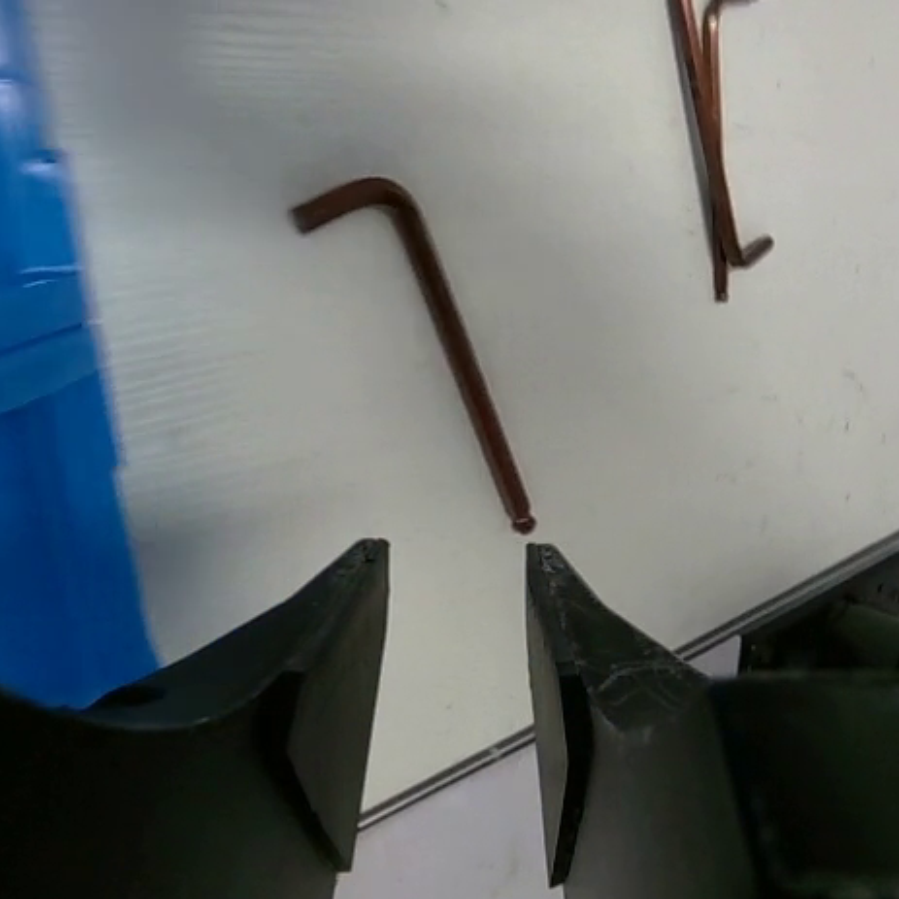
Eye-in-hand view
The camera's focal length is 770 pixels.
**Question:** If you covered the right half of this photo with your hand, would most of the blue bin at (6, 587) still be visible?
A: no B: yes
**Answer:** B

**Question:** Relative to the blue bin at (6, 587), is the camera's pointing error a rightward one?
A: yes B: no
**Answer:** A

